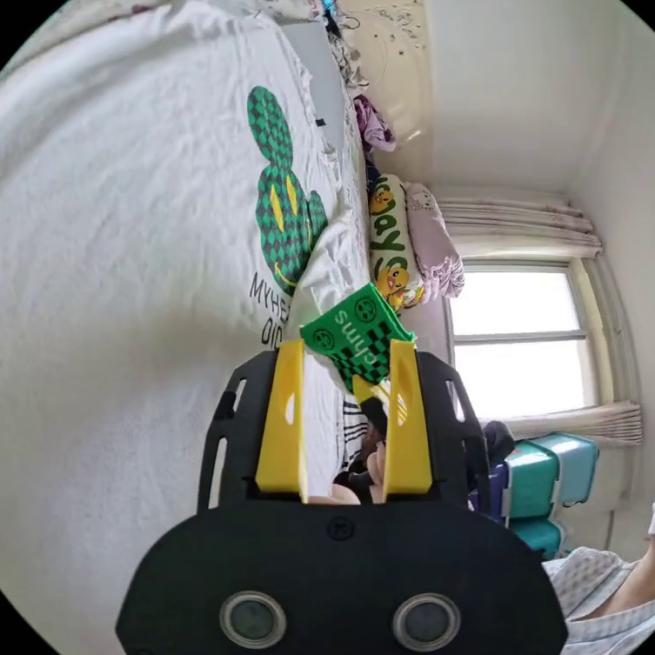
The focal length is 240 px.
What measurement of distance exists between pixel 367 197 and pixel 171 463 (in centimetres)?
174.4

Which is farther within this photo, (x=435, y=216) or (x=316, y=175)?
(x=435, y=216)

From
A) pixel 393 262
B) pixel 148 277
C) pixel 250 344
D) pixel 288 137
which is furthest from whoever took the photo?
pixel 393 262

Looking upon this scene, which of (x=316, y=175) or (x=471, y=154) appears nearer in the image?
(x=316, y=175)

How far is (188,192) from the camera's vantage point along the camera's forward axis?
0.126m

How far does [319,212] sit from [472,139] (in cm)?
228.5

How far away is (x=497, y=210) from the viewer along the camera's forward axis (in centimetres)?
179.4

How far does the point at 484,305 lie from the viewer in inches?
74.63

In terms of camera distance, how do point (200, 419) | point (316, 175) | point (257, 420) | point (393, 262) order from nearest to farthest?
point (257, 420), point (200, 419), point (316, 175), point (393, 262)

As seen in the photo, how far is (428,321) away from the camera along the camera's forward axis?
1773mm

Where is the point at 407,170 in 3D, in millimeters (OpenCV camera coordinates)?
(735, -1513, 1977)

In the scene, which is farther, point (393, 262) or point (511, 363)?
point (511, 363)

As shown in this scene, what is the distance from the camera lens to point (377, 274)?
4.501ft

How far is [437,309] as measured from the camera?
1.794 metres

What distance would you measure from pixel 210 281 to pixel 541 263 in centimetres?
280.4

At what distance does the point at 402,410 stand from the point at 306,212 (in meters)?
0.324

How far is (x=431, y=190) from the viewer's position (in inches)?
83.19

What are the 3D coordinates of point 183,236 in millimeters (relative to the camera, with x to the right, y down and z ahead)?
(-85, -54, 126)

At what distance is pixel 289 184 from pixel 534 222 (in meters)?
2.553

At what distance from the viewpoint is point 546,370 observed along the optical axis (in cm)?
153.5

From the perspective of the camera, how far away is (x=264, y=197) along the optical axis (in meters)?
0.216

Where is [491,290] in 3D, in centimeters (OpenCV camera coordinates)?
(150.5, -35.0, 191.8)

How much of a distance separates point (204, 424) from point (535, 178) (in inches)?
123.50
